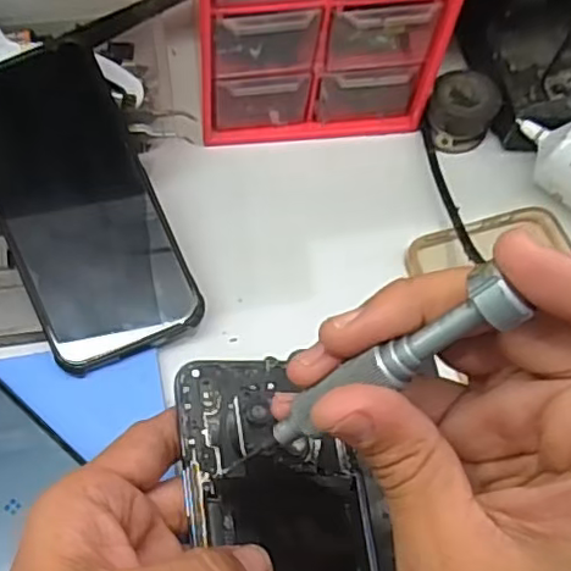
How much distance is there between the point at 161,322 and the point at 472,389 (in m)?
0.17

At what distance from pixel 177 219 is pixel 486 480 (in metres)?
0.22

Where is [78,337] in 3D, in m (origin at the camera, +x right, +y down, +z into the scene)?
(-0.101, 0.025, 0.330)

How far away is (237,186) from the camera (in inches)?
16.18

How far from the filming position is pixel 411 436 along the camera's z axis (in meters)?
0.20

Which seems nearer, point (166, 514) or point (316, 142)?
point (166, 514)

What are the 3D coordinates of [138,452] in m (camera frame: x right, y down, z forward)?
(-0.053, 0.059, 0.239)

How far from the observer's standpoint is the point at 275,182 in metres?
0.42

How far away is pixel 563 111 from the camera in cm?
42.2

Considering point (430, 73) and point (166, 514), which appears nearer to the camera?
point (166, 514)

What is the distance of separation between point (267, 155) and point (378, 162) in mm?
63

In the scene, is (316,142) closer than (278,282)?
No

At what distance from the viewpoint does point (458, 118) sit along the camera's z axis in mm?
425

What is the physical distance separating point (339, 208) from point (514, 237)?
23.6 cm

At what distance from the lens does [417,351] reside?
0.20 metres

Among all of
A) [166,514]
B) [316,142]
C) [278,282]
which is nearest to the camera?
[166,514]

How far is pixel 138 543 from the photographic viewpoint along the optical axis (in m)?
0.23

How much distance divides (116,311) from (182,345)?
0.04 m

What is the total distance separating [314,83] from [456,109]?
0.259 ft

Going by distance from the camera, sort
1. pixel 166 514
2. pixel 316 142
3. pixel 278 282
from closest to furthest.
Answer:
1. pixel 166 514
2. pixel 278 282
3. pixel 316 142

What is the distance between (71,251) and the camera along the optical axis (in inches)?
13.47

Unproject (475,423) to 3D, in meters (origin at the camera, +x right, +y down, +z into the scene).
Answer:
(0.057, 0.044, 0.221)

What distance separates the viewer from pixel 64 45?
1.226ft
